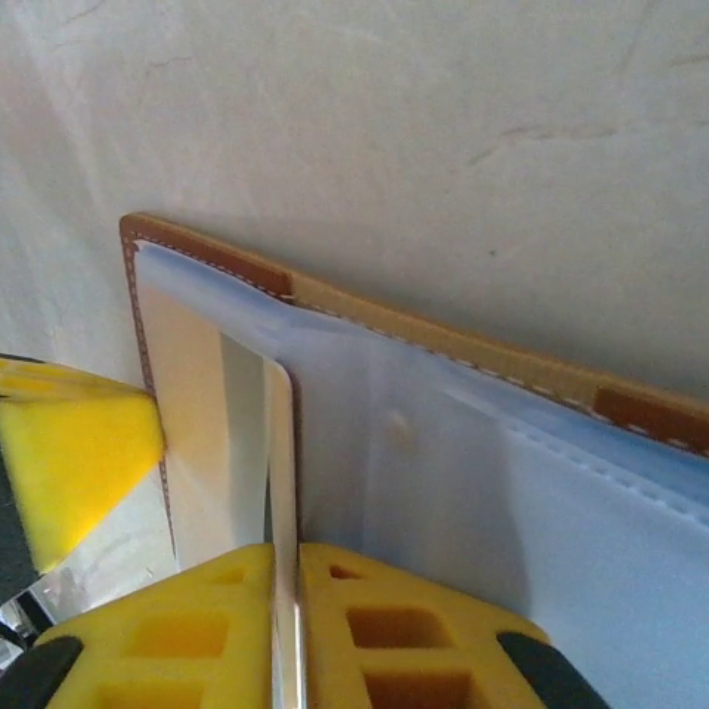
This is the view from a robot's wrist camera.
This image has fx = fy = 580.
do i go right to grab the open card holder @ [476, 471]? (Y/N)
Y
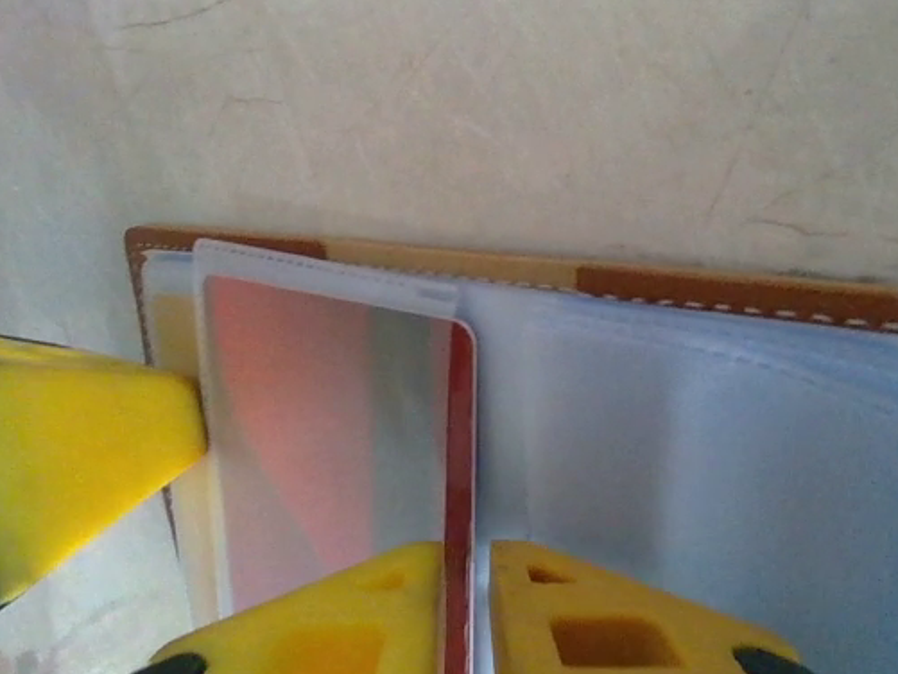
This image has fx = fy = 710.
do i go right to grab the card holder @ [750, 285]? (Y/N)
Y
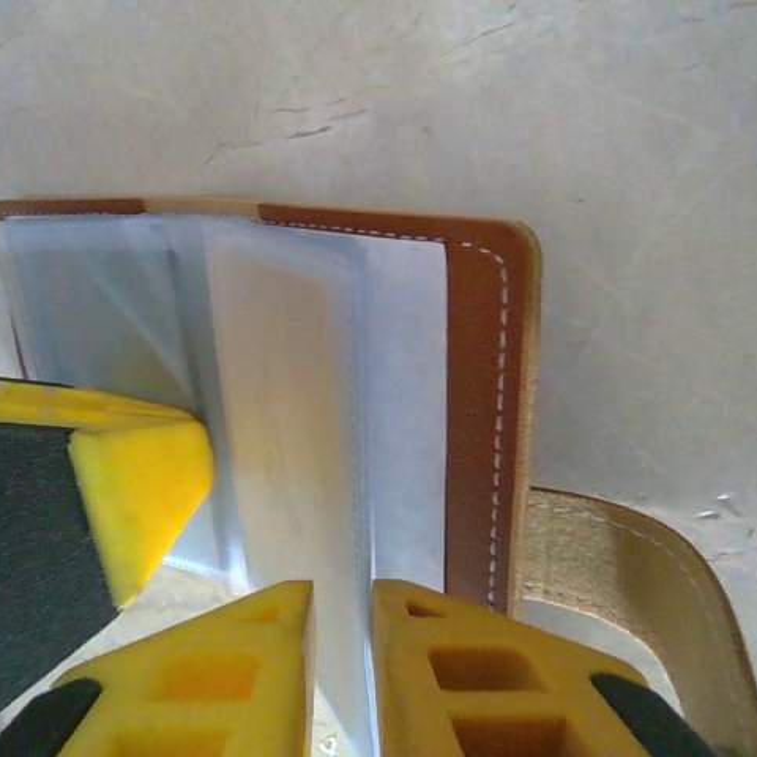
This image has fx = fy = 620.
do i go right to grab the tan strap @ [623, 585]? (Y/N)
Y
